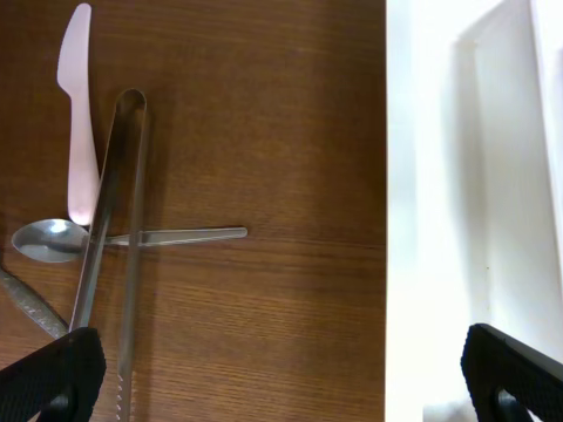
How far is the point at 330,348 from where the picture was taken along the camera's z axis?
229 mm

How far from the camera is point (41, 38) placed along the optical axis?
0.934ft

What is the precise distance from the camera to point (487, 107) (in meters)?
0.259

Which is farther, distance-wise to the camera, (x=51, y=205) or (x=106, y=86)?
(x=106, y=86)

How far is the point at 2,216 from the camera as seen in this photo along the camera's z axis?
0.250 m

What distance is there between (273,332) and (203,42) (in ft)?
0.698

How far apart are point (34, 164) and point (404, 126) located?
0.792 ft

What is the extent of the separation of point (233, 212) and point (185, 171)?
44 millimetres

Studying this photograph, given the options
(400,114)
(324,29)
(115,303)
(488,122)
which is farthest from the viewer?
(324,29)

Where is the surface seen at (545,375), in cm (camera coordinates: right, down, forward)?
(4.7, 2.9, 6.7)

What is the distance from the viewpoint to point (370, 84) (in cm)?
27.4

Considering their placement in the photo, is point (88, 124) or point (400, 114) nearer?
point (400, 114)

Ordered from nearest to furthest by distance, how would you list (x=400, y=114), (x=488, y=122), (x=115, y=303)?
(x=400, y=114) < (x=115, y=303) < (x=488, y=122)

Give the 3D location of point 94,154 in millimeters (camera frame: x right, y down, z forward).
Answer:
(-127, -39, 259)

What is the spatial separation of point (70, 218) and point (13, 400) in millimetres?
204

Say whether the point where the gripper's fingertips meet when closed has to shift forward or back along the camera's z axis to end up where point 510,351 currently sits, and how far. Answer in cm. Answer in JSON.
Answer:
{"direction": "back", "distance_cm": 1.9}

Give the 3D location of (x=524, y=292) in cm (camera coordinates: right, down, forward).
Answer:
(13.9, 4.6, 21.3)

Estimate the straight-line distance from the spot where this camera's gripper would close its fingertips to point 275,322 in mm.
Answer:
142

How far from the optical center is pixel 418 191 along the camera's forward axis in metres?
0.203

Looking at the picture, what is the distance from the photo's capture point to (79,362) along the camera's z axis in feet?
0.281

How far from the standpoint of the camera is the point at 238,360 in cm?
22.7

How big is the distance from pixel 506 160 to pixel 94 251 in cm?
26.7

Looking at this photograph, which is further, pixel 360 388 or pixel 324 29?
pixel 324 29

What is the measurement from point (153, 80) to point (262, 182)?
111 millimetres

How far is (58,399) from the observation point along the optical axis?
7.9 cm

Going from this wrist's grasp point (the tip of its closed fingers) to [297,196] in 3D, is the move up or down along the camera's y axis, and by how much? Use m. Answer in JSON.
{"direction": "up", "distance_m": 0.044}

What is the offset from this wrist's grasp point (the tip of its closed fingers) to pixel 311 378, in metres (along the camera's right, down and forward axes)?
(0.017, 0.065, 0.129)
